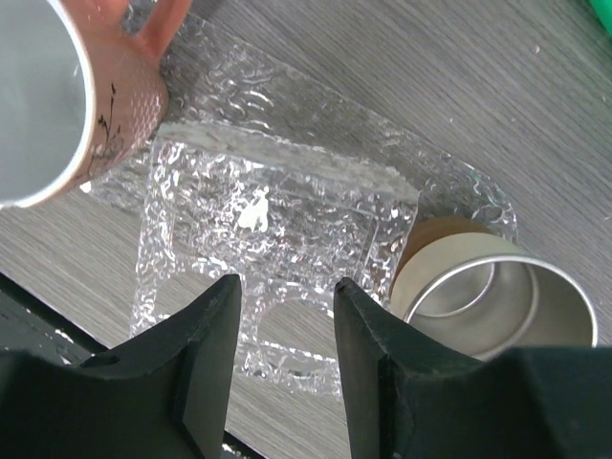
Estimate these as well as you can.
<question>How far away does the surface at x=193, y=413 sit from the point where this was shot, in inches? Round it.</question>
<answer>3 in</answer>
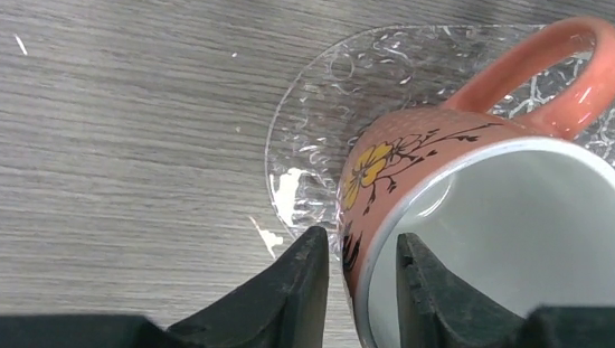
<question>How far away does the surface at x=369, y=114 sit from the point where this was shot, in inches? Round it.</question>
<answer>8 in</answer>
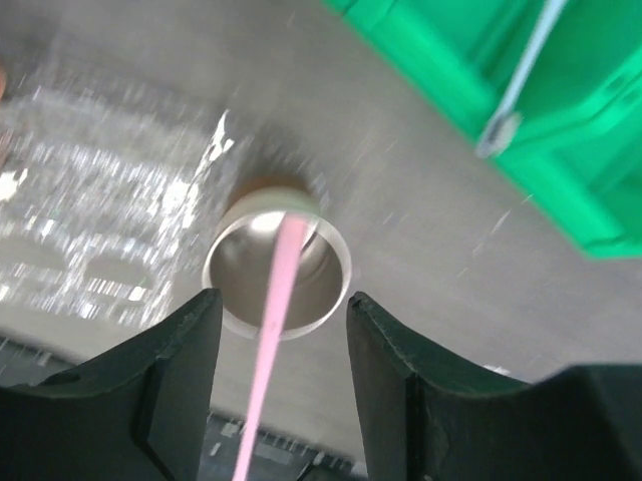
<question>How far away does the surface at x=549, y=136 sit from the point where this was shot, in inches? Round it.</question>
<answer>9 in</answer>
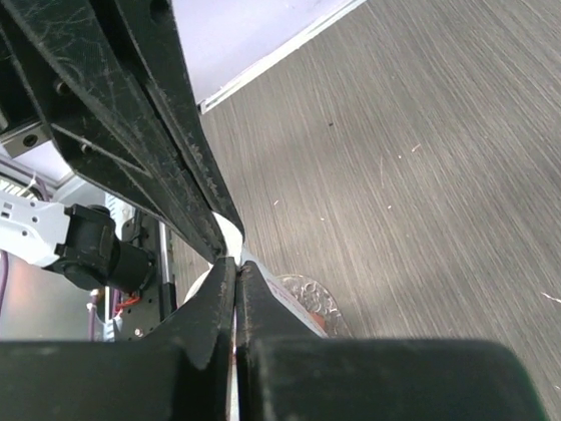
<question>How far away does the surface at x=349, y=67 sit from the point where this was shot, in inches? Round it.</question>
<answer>21 in</answer>
